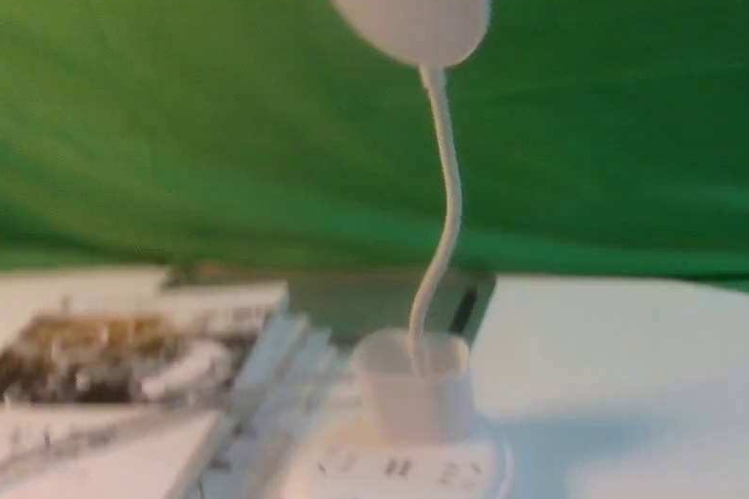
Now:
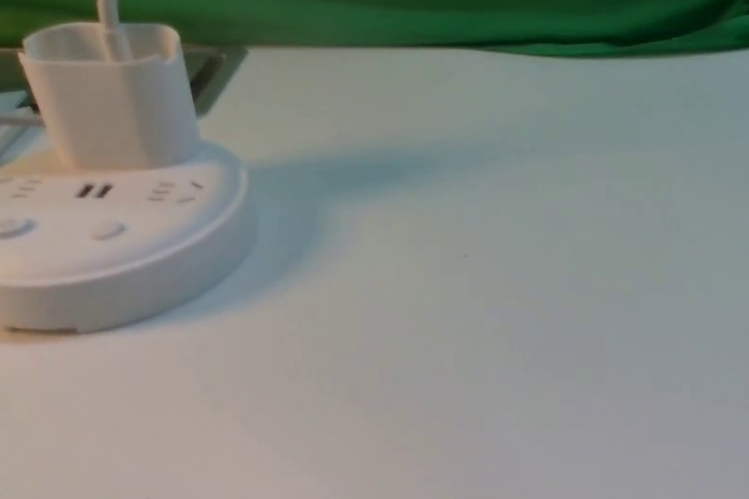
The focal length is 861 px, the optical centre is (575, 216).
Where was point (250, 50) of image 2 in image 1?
[499, 277]
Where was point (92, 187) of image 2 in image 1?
[396, 464]
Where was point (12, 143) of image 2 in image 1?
[326, 387]
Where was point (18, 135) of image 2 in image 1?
[327, 376]
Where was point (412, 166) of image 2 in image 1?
[639, 429]
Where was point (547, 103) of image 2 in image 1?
out of view
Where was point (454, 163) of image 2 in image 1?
[675, 427]
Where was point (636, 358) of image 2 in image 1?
out of view
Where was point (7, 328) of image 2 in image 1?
out of view
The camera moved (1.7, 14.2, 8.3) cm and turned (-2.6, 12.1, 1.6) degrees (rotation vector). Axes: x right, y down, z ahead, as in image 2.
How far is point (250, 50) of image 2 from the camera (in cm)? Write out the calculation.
Same point in image 1: (499, 277)
Lens distortion: small
Corrected for the turn = (499, 277) rotated by (2.6, -12.1, -1.6) degrees = (311, 244)
Parallax in y = 244 − 50 = 194 px
Pixels from centre = 244 − 216 = 28 px
Depth = (focal length × move down − pixels from centre × move ahead) ÷ parallax = (861 × 14.2 − 28 × 8.3) ÷ 194 = (12226.2 − 232.4) ÷ 194 = 11993.8 ÷ 194 = 61.8 cm
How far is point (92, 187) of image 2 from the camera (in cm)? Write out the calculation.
Same point in image 1: (396, 464)
Lens distortion: small
Corrected for the turn = (396, 464) rotated by (2.6, -12.1, -1.6) degrees = (205, 445)
Parallax in y = 445 − 187 = 258 px
Pixels from centre = 445 − 216 = 229 px
Depth = (focal length × move down − pixels from centre × move ahead) ÷ parallax = (861 × 14.2 − 229 × 8.3) ÷ 258 = (12226.2 − 1900.7) ÷ 258 = 10325.5 ÷ 258 = 40.0 cm
